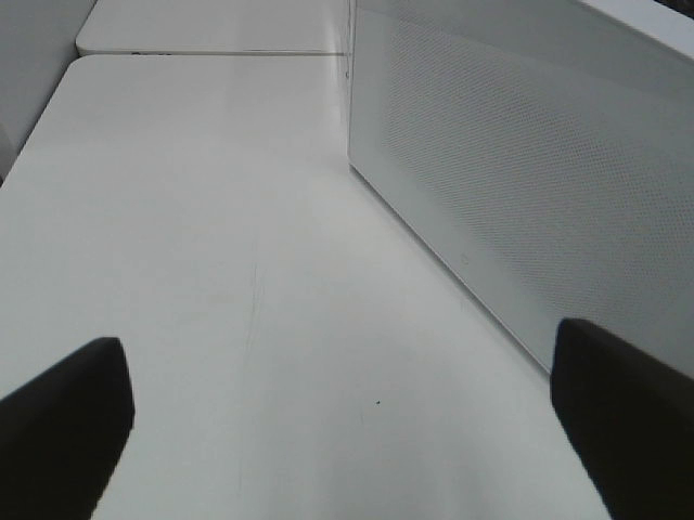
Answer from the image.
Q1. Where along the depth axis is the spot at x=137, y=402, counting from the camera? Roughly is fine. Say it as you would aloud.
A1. thirty-eight centimetres

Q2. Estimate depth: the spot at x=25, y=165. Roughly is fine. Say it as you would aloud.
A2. fifty-five centimetres

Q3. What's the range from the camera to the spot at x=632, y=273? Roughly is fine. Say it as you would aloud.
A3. thirty centimetres

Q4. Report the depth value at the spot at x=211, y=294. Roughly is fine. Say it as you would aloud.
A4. forty-four centimetres

